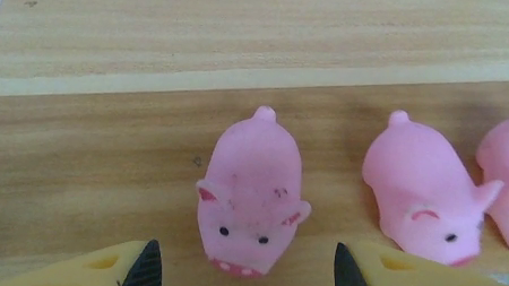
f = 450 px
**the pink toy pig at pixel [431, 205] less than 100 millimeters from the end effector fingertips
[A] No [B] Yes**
B

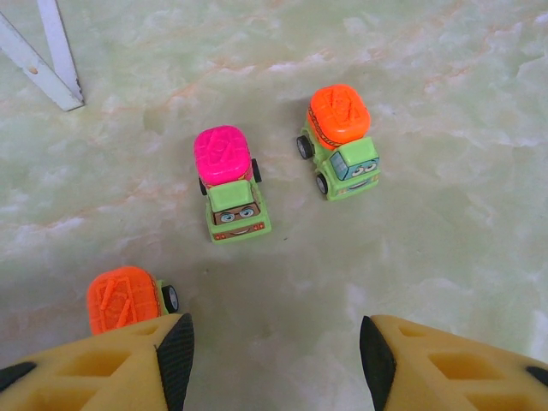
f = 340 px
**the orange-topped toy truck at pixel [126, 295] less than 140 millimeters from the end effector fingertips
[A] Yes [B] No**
A

